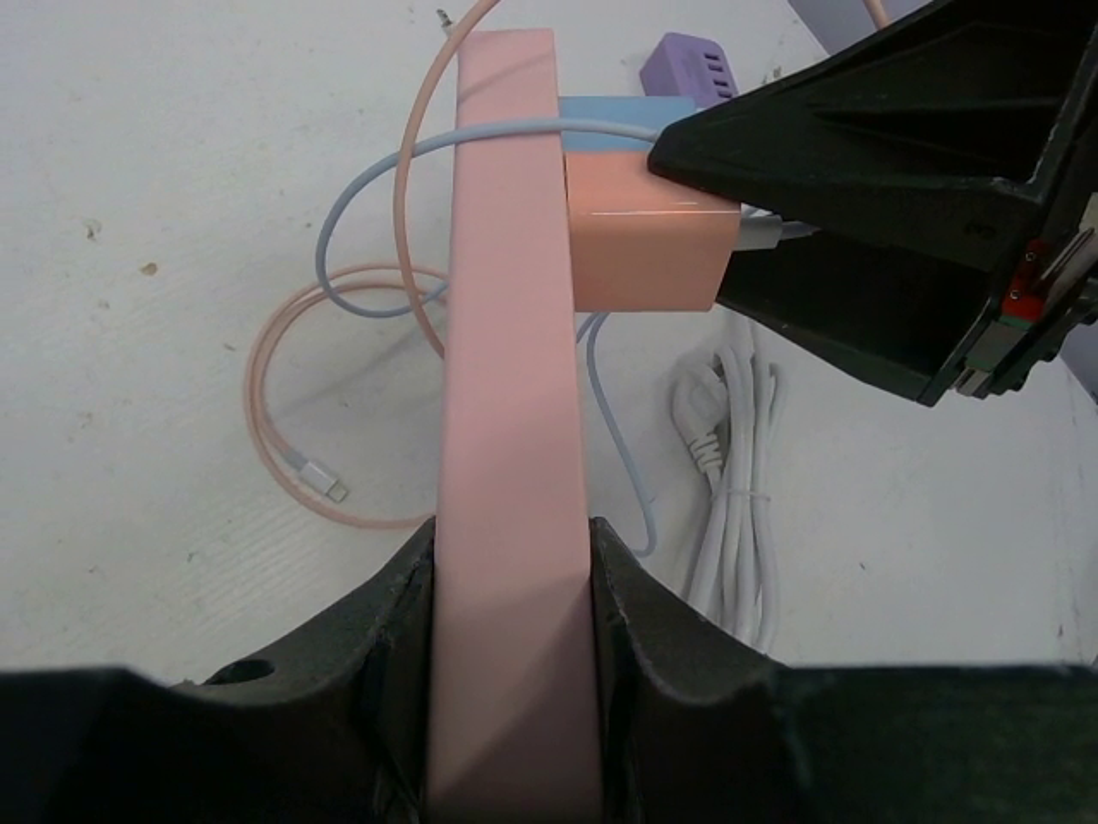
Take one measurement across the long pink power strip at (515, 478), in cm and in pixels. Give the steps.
Physical size ≈ 2.5 cm
Endpoints: (441, 478), (584, 478)
Size in pixels = 584 − 441 = 143 px
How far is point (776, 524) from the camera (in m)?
0.371
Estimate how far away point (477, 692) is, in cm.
10.2
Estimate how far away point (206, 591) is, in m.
0.254
